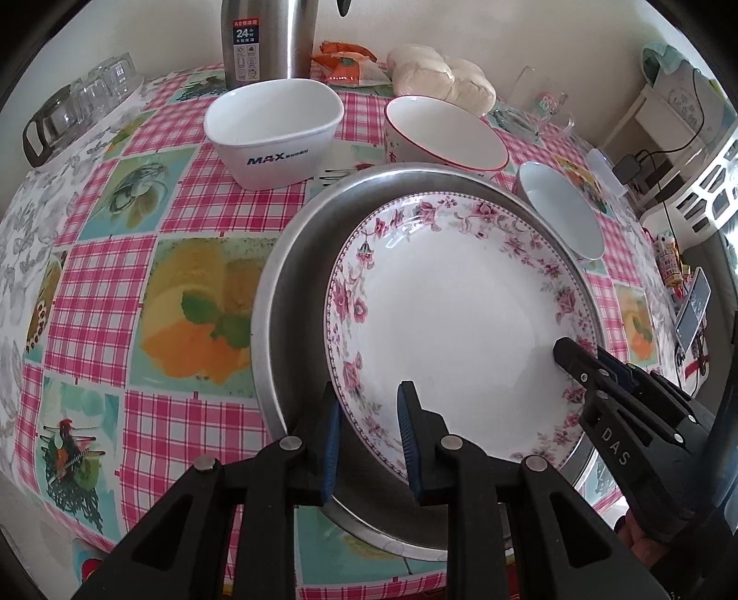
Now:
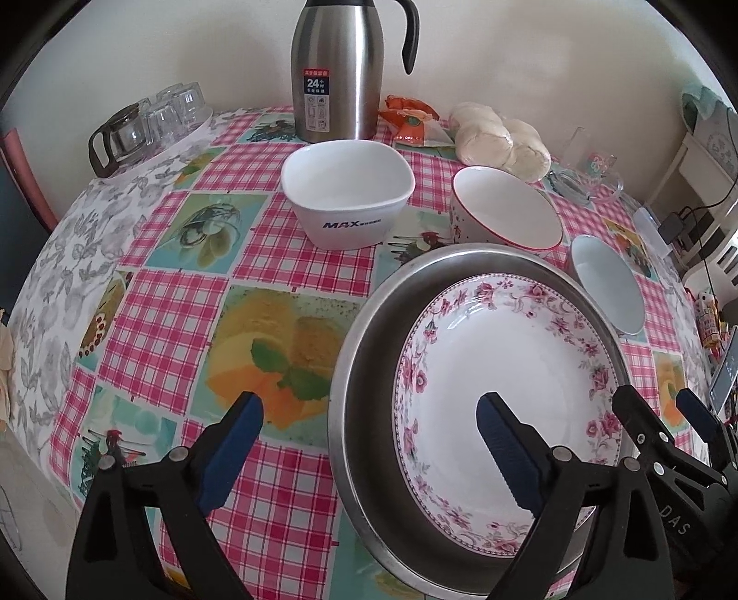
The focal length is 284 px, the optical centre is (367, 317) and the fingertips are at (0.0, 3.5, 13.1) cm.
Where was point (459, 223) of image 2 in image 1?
[394, 149]
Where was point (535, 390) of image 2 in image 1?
[495, 314]
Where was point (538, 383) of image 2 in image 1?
[498, 306]
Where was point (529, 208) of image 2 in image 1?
[470, 133]
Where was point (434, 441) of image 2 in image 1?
[385, 376]
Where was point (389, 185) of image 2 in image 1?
[316, 115]
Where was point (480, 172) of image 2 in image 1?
[416, 101]
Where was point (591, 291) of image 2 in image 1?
[544, 214]
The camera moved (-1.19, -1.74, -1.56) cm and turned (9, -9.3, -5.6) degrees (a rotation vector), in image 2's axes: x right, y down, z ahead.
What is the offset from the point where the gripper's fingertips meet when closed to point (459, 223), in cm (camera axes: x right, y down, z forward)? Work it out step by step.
Match in image 1: (394, 149)
Lens distortion: too large to triangulate
Depth by eye ≈ 21.7 cm
Right of the camera ≈ 7.6 cm
Down from the camera ≈ -7.7 cm
From the fingertips = (right, down, depth) - fingertips = (7.6, -7.7, 21.7) - (0.0, 3.5, 13.1) = (7.6, -11.2, 8.6) cm
Between the fingers? no
